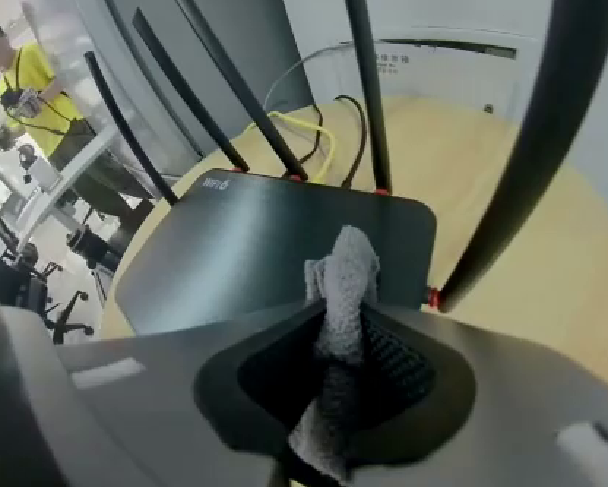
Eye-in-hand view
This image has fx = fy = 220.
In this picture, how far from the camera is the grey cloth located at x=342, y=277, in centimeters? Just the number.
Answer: 10.7
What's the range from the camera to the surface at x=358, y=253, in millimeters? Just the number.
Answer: 114
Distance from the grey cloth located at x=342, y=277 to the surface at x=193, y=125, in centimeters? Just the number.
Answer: 42.2
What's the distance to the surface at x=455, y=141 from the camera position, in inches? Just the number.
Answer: 7.8
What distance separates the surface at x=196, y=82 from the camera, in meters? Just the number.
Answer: 0.335
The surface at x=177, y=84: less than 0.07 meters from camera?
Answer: nope
